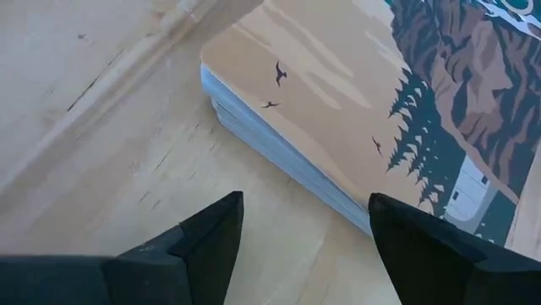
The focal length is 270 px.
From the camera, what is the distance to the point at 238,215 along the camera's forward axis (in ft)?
0.328

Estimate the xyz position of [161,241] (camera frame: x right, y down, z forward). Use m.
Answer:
(-0.028, 0.021, 0.067)

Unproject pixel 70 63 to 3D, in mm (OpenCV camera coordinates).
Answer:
(-99, -44, 132)

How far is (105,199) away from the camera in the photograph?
0.117 meters

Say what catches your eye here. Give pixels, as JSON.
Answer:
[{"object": "picture-cover book", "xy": [355, 93]}]

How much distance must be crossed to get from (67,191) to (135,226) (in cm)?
3.2

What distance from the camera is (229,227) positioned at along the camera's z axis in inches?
3.50

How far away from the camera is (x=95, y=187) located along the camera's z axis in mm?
117

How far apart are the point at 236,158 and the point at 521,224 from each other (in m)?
0.169

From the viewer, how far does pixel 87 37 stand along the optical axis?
0.138 meters

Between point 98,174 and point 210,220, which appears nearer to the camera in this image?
point 210,220

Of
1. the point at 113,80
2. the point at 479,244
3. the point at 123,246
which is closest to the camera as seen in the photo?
the point at 479,244

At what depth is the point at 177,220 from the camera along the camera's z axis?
120 millimetres

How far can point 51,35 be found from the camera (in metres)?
0.135

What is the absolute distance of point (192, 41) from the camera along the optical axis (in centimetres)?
15.0

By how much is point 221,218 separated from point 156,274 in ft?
0.103

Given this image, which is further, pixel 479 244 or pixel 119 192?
pixel 119 192

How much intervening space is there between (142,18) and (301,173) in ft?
0.395
